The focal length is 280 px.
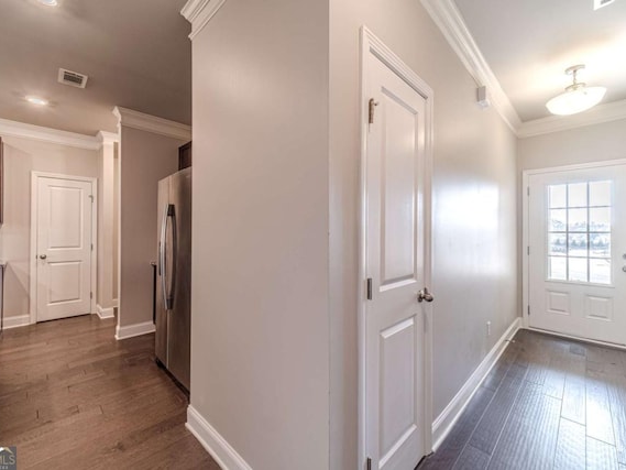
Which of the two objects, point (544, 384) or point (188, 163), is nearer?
point (544, 384)

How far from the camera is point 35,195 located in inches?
151

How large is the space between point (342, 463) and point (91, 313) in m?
4.87

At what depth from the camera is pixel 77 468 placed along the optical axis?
1524 mm

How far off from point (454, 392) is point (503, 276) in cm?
185

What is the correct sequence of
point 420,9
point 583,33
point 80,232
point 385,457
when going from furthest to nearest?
1. point 80,232
2. point 583,33
3. point 420,9
4. point 385,457

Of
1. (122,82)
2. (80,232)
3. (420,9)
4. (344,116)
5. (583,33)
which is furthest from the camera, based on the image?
(80,232)

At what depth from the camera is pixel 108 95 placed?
9.70ft

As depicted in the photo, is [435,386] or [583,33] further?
[583,33]

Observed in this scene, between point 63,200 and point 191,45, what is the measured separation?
3598mm

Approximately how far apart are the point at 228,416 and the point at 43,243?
4.22 meters

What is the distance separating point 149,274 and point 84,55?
247 centimetres

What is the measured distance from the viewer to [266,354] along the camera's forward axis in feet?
4.44

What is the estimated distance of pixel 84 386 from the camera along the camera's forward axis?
232 centimetres

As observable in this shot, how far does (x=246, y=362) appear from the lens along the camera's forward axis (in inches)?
58.1

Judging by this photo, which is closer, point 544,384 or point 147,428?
point 147,428

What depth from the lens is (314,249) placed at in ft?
3.74

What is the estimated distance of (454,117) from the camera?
214 centimetres

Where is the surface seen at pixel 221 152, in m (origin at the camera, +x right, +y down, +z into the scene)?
(-0.55, -0.49, 1.67)

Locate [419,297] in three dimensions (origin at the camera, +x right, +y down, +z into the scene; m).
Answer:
(0.60, 0.35, 1.64)

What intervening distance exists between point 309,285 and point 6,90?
400 centimetres

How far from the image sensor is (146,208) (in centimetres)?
362

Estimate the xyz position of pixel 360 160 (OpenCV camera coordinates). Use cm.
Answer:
(20, -32, 122)
